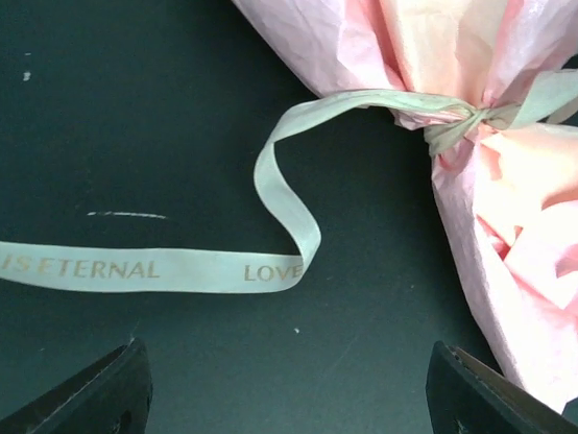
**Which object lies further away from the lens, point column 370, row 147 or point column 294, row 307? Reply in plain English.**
Point column 370, row 147 is further away.

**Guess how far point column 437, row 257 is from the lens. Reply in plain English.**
It's 260 millimetres away.

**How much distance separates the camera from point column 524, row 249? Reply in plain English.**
Close to 232 millimetres.

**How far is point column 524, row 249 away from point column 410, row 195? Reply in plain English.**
approx 73 millimetres

